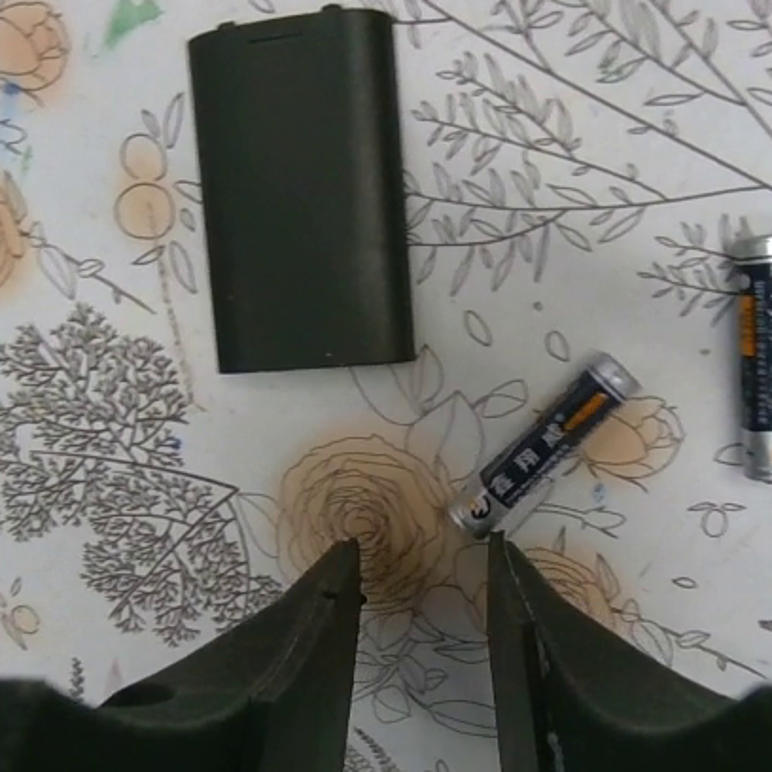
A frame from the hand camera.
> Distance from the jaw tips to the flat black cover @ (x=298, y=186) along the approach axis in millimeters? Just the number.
44
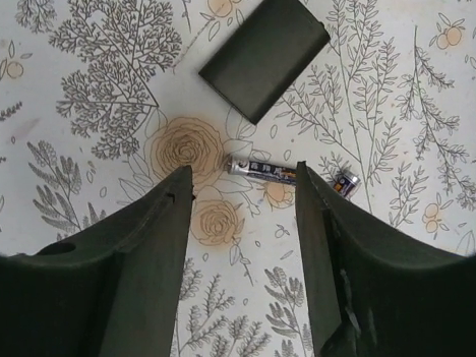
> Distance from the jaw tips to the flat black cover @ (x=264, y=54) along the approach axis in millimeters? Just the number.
73
